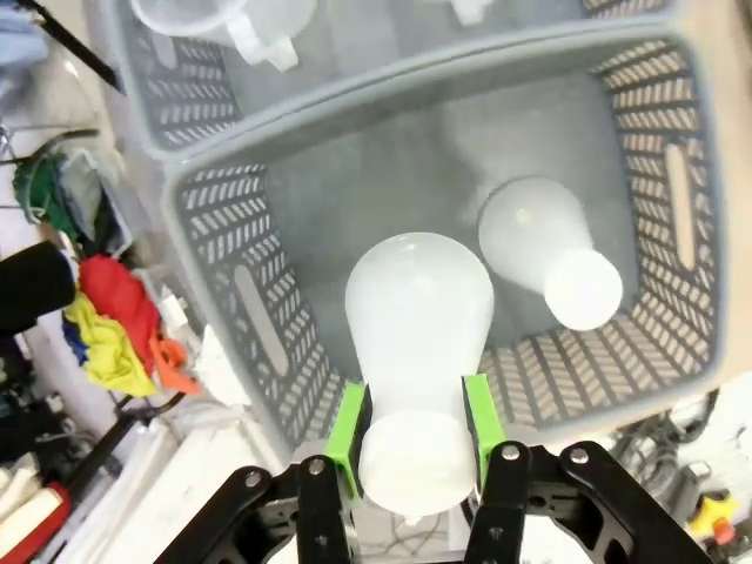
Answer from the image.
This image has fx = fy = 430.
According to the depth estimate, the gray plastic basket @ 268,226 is 328 millimeters from the camera.
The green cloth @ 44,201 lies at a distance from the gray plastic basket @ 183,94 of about 1377 millimeters.
